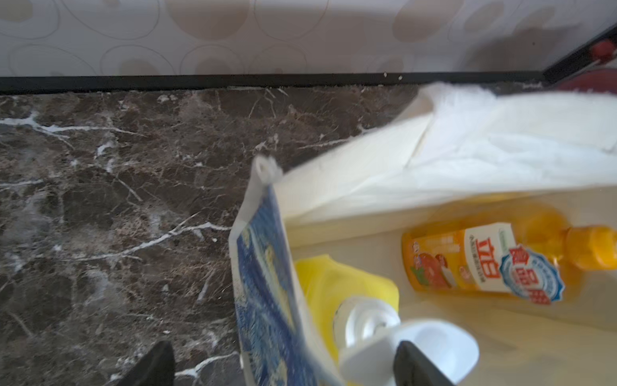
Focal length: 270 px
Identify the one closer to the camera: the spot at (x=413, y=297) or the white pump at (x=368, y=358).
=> the white pump at (x=368, y=358)
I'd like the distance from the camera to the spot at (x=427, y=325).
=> 0.106 m
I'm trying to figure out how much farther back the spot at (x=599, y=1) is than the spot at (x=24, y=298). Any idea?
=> 0.231 m
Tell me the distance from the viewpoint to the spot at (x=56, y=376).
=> 0.271 m
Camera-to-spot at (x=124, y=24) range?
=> 0.329 m
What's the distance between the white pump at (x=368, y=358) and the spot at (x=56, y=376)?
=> 0.382 m
